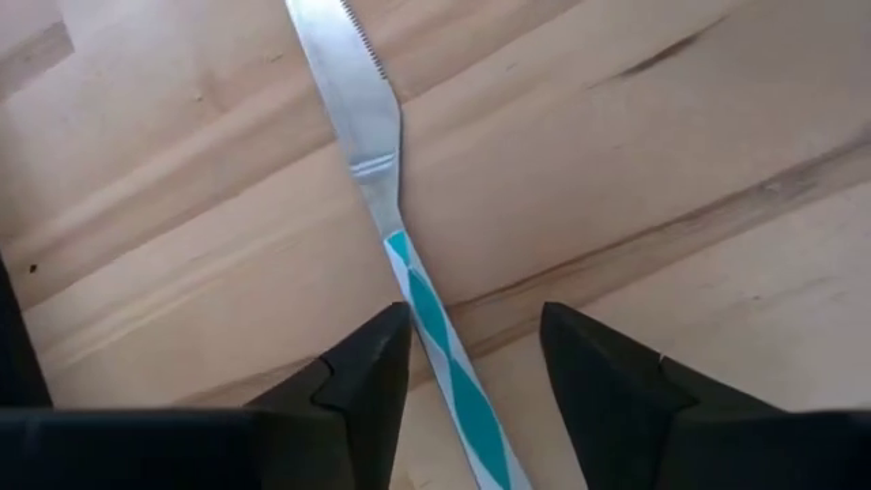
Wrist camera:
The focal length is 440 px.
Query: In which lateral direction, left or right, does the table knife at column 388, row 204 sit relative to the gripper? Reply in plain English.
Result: Left, no doubt.
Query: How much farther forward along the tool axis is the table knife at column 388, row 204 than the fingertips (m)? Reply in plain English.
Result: 0.013m.
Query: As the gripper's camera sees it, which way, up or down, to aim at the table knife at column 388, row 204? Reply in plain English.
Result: Direction: up.
